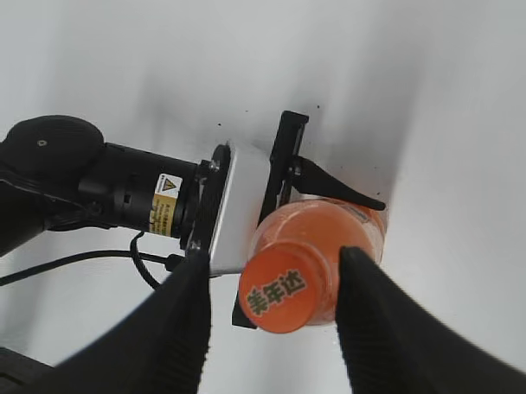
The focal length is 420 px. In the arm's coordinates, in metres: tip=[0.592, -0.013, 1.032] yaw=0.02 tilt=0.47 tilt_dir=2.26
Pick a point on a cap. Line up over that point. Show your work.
Cap: at (277, 298)
Where the gripper would land: (292, 264)
Error right in the image ~ -0.004 m
Error up in the image ~ -0.012 m
Image right, in the arm's axes = (cos(yaw), sin(yaw)) = (cos(0.02), sin(0.02)) = (1.000, 0.020)
Image up, in the arm's axes = (-sin(yaw), cos(yaw)) = (-0.020, 1.000)
Move = error right * image right + error up * image up = -0.004 * (1.000, 0.020) + (-0.012) * (-0.020, 1.000) = (-0.004, -0.012) m
Target = tip + move = (0.592, -0.013) + (-0.004, -0.012) = (0.588, -0.025) m
Length of the move = sqrt((-0.004)**2 + (-0.012)**2) = 0.013 m
Lined up before the move (within 0.02 m)? 0.013 < 0.02, so yes
